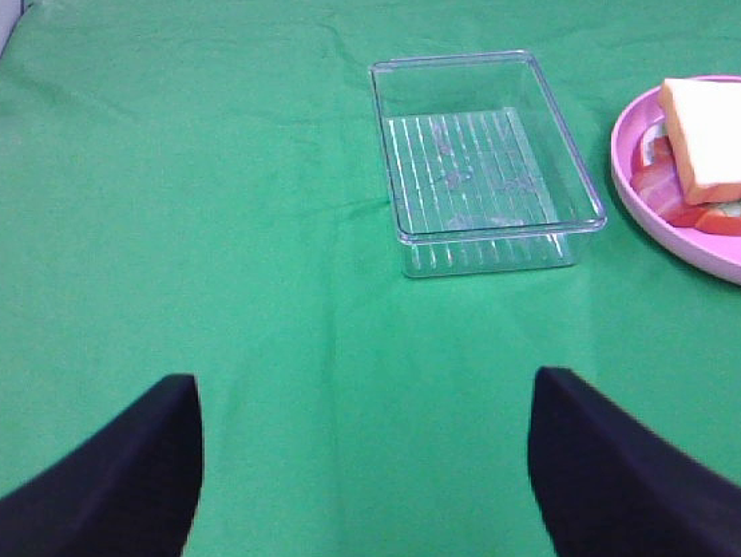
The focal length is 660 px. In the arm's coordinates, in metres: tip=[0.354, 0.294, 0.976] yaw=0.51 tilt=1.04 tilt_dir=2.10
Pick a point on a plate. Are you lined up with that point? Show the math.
Plate: at (725, 257)
Where the gripper would land, going straight down: below the image
Error right in the image ~ 0.230 m
Error up in the image ~ 0.205 m
Image right, in the arm's axes = (cos(yaw), sin(yaw)) = (cos(0.51), sin(0.51)) = (0.873, 0.488)
Image up, in the arm's axes = (-sin(yaw), cos(yaw)) = (-0.488, 0.873)
Move = error right * image right + error up * image up = 0.230 * (0.873, 0.488) + 0.205 * (-0.488, 0.873) = (0.101, 0.291) m
Target = tip + move = (0.354, 0.294) + (0.101, 0.291) = (0.455, 0.585) m
Distance to move = sqrt(0.101**2 + 0.291**2) = 0.308 m
Lined up (within 0.02 m)? 0.308 >= 0.02, so no
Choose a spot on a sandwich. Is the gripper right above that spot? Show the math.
Sandwich: at (725, 154)
Where the gripper would land, going straight down: below the image
Error right in the image ~ 0.243 m
Error up in the image ~ 0.274 m
Image right, in the arm's axes = (cos(yaw), sin(yaw)) = (cos(0.51), sin(0.51)) = (0.873, 0.488)
Image up, in the arm's axes = (-sin(yaw), cos(yaw)) = (-0.488, 0.873)
Move = error right * image right + error up * image up = 0.243 * (0.873, 0.488) + 0.274 * (-0.488, 0.873) = (0.078, 0.358) m
Target = tip + move = (0.354, 0.294) + (0.078, 0.358) = (0.432, 0.652) m
Distance to move = sqrt(0.078**2 + 0.358**2) = 0.366 m
Lined up (within 0.02 m)? 0.366 >= 0.02, so no
